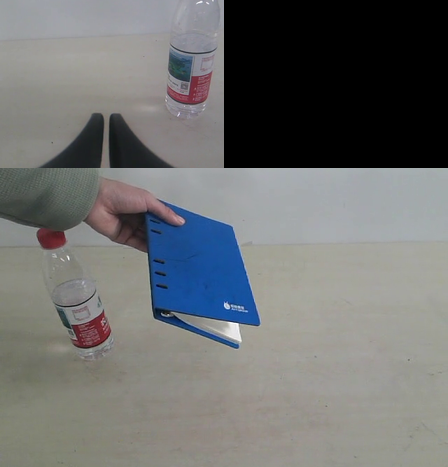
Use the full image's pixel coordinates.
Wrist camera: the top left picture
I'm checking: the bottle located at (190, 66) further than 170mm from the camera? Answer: yes
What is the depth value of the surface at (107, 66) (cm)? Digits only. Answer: 54.9
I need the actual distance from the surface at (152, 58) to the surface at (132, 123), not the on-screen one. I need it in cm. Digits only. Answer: 23.0
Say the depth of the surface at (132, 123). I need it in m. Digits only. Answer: 0.383
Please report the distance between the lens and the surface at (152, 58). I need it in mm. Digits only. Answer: 558
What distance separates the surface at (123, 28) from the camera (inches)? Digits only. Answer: 26.8
